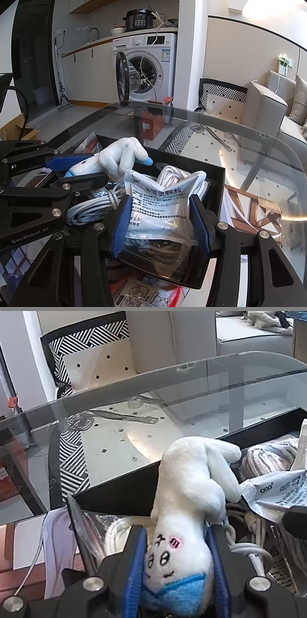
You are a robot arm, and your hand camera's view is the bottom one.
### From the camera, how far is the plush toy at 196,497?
The depth is 111 millimetres.

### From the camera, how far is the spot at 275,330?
The depth is 993 millimetres.

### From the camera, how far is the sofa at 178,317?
The depth is 840 millimetres.

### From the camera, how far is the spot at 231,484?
The depth is 124 millimetres.

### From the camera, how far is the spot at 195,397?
The depth is 452 millimetres.

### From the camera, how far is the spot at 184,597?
The depth is 88 millimetres.

